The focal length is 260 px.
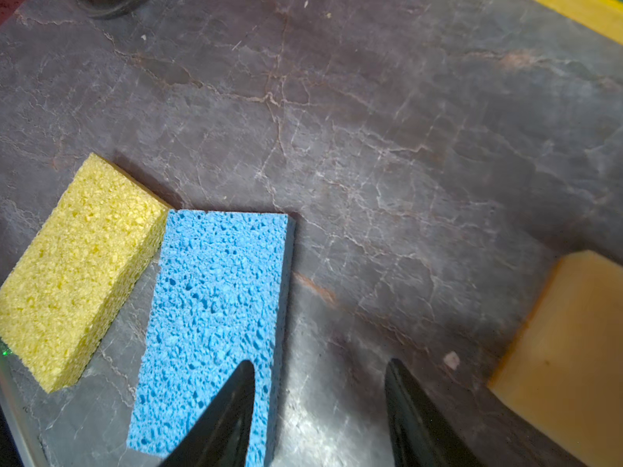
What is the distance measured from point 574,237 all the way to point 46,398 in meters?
0.317

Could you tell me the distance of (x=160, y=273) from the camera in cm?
15.3

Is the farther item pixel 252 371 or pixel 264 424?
pixel 264 424

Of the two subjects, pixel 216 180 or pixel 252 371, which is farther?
pixel 216 180

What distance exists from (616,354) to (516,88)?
0.129 meters

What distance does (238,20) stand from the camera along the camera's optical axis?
19.7 cm

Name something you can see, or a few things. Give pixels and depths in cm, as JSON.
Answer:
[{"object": "blue sponge", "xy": [213, 307], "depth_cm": 14.4}]

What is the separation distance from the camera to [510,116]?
0.144 m

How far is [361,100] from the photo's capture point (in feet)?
0.539

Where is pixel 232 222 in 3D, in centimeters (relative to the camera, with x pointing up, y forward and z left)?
(0.6, 15.0, 4.5)

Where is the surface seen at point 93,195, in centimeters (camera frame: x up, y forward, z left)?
(2.4, 17.4, 14.4)

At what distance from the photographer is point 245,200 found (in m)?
0.169

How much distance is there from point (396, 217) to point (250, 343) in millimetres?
100

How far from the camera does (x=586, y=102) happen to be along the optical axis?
0.137m

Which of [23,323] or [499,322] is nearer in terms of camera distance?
[499,322]

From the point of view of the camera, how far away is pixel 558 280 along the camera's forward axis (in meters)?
0.115

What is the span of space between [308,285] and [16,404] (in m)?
0.203

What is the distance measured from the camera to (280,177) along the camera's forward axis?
166 mm
